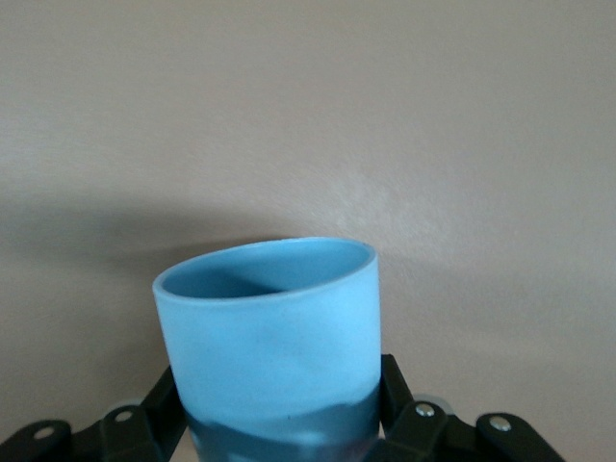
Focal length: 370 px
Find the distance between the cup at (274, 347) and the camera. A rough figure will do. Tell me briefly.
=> Roughly 10 centimetres.
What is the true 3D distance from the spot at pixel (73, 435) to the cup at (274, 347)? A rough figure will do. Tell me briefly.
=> approx 7 centimetres
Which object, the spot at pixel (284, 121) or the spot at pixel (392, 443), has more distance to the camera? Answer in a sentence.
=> That would be the spot at pixel (284, 121).
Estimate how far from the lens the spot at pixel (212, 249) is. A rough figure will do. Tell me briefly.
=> Somewhere near 19 centimetres.
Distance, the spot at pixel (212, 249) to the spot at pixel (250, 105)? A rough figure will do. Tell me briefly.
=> Roughly 8 centimetres in a straight line.
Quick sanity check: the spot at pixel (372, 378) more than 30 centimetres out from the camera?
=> no
